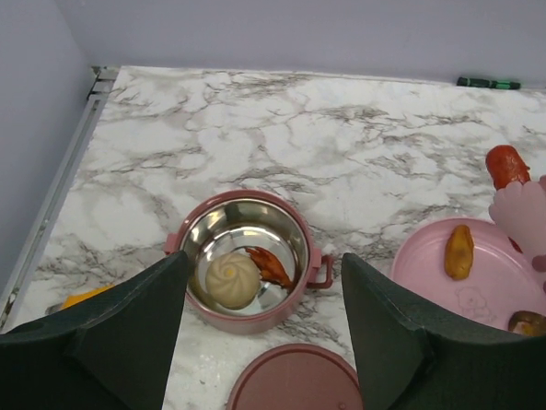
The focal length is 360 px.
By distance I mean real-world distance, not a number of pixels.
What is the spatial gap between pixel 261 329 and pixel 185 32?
0.457 metres

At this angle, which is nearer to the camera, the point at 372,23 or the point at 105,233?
the point at 105,233

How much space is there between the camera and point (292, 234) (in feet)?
1.349

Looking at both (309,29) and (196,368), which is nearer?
(196,368)

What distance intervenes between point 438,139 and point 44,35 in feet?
1.917

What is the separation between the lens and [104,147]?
523 millimetres

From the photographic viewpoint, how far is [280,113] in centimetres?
55.4

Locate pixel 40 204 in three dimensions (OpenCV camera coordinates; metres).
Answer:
(-0.325, -0.001, 0.505)

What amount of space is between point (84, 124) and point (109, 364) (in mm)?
576

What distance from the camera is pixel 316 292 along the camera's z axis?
41.3 cm

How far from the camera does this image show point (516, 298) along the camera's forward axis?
1.330 ft

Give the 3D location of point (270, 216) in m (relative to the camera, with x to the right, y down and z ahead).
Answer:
(-0.003, 0.013, 0.418)

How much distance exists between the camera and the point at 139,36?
57.9 cm

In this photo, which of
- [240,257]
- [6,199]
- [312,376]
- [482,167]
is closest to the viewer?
[312,376]

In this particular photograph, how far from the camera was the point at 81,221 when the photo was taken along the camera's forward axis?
0.462m

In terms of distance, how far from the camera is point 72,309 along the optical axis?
8.9 centimetres

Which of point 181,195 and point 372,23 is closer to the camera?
point 181,195

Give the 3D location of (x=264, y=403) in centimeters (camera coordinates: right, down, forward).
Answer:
(-0.8, 19.7, 35.1)

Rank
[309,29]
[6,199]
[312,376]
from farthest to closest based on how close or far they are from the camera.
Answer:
[309,29], [6,199], [312,376]

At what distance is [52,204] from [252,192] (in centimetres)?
29.3

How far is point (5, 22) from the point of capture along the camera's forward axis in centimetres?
45.1

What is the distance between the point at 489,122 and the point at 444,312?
56.5 centimetres

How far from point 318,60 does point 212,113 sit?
0.633ft
